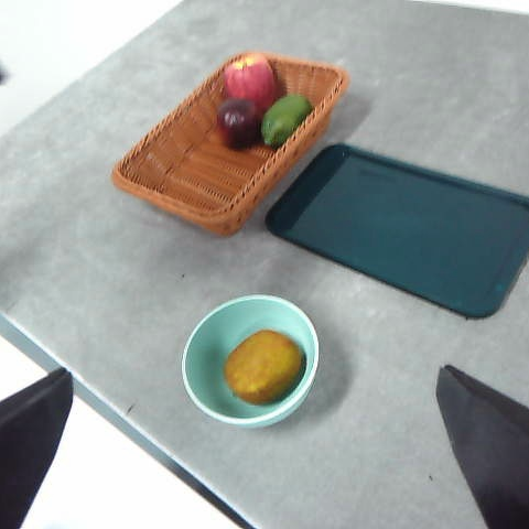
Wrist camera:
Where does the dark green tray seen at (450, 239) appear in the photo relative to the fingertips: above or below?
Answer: Above.
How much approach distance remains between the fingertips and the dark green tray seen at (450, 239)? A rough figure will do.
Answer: 387 mm.
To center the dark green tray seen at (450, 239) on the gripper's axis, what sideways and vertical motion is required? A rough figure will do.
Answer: Right by 203 mm, down by 93 mm.
